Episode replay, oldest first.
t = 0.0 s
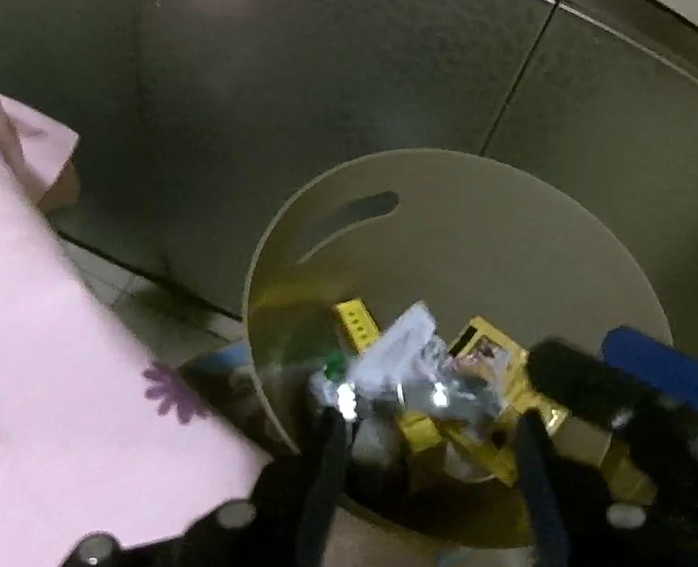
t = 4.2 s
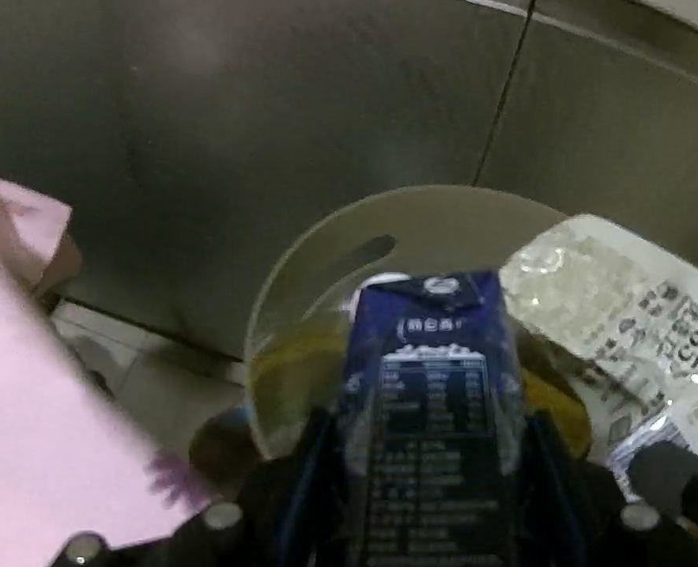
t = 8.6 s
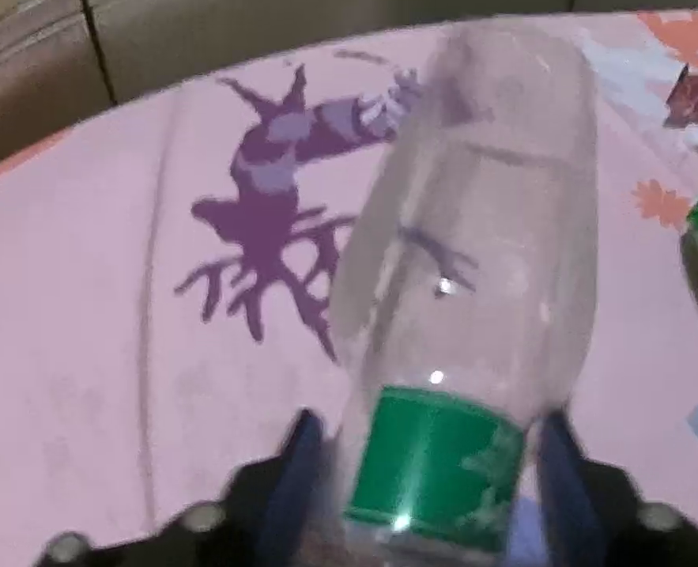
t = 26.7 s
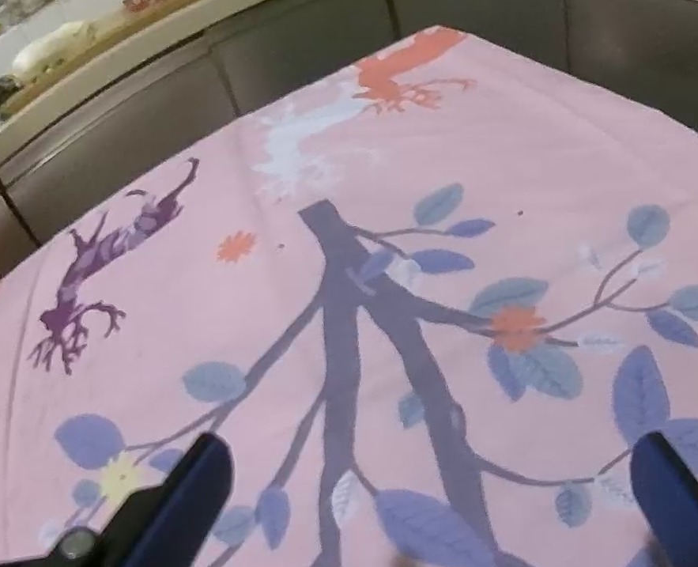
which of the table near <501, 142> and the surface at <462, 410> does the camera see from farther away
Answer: The table near <501, 142>
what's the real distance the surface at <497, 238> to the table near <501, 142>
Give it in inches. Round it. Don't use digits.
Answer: Four inches
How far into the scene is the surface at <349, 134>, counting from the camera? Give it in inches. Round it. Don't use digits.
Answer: Sixteen inches
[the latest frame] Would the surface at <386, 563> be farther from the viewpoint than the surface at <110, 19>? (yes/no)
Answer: No
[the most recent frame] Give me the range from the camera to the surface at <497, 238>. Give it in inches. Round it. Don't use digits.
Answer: Eleven inches
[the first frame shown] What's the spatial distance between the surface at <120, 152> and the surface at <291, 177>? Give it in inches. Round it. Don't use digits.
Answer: Ten inches
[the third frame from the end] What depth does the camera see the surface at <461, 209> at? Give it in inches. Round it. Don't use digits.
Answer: Ten inches
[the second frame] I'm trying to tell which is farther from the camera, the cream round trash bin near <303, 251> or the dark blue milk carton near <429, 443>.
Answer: The cream round trash bin
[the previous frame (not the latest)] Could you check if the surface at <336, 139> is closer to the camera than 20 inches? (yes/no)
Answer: Yes
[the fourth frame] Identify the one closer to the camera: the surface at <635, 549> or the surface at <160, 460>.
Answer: The surface at <635, 549>
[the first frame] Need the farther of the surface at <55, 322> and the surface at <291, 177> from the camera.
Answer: The surface at <291, 177>
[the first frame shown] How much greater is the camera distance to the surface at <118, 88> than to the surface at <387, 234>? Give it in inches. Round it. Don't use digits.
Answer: Seven inches
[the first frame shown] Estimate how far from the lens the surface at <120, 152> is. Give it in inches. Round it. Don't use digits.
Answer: Twenty-two inches
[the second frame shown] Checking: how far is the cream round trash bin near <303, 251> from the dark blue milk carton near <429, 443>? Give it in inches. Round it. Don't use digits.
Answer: Six inches
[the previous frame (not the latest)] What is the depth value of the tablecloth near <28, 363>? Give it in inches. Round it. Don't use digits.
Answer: Six inches
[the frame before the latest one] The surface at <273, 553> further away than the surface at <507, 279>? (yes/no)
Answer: No
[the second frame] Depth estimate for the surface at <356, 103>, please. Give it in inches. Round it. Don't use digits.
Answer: Fourteen inches
